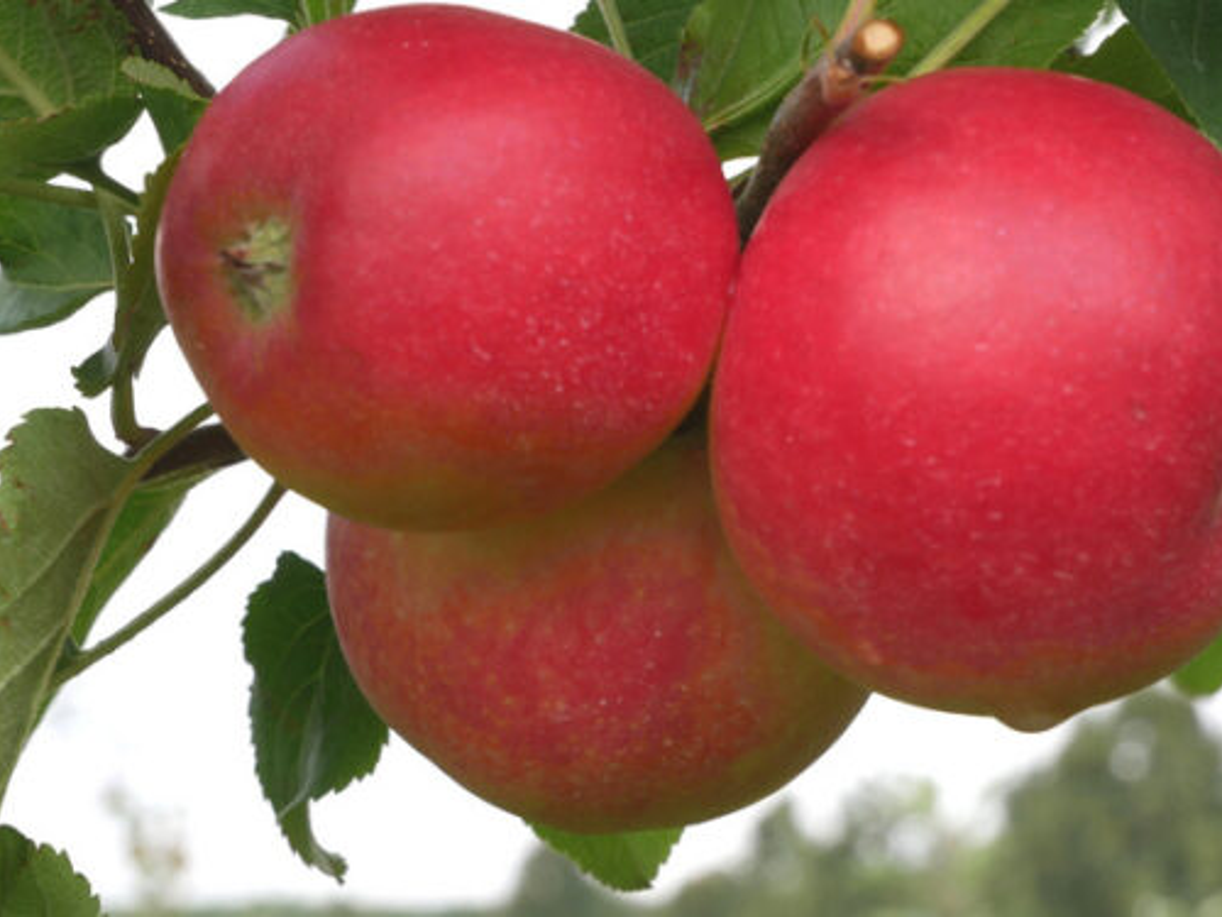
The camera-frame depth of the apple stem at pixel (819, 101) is 0.319 m.
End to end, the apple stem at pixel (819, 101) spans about 0.027 m.
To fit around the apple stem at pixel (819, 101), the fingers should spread 0.006 m.
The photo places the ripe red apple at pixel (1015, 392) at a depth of 0.299 m.
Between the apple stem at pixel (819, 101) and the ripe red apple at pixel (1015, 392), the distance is 0.043 m.
